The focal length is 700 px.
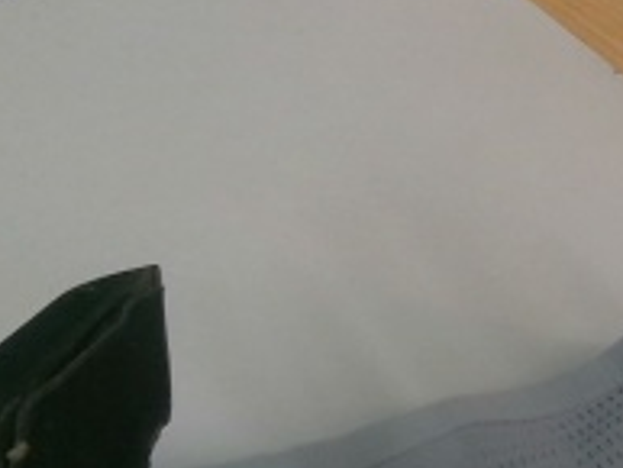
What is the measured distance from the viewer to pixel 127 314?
81mm

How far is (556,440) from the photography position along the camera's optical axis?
0.166m

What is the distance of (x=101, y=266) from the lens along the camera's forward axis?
9.72 inches

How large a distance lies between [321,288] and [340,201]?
39 mm

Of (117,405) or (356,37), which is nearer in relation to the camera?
(117,405)

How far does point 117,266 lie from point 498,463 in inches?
5.74

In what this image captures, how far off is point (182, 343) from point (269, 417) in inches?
1.53

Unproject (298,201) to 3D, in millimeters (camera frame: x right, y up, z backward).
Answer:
(-4, 12, -259)

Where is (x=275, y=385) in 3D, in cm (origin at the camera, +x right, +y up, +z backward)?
(-1.0, -4.6, -21.2)

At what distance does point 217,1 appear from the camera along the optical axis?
13.47 inches

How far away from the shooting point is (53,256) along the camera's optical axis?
0.825ft

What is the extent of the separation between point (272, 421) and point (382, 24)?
7.68 inches

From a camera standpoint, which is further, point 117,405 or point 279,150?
point 279,150

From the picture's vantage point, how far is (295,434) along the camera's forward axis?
20.2 centimetres

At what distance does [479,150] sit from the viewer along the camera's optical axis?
0.878ft

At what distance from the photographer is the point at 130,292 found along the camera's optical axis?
0.279 ft

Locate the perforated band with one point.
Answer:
(566,466)
